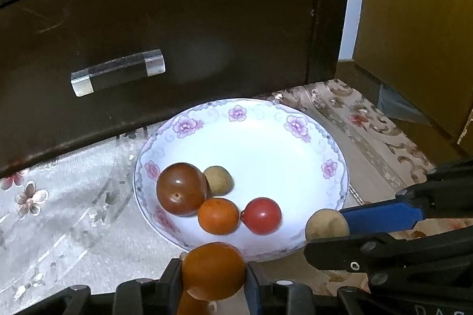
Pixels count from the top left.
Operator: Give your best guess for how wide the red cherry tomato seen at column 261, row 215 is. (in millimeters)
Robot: 29 mm
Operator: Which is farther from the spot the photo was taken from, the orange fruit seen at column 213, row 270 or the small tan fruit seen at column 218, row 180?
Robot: The small tan fruit
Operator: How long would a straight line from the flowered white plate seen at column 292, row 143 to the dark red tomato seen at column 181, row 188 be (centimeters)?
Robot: 12.8 cm
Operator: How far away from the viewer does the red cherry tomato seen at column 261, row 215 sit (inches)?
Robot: 8.7 in
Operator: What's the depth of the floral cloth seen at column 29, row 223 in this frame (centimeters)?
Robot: 25.8 cm
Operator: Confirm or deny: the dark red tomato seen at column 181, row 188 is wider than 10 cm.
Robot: No
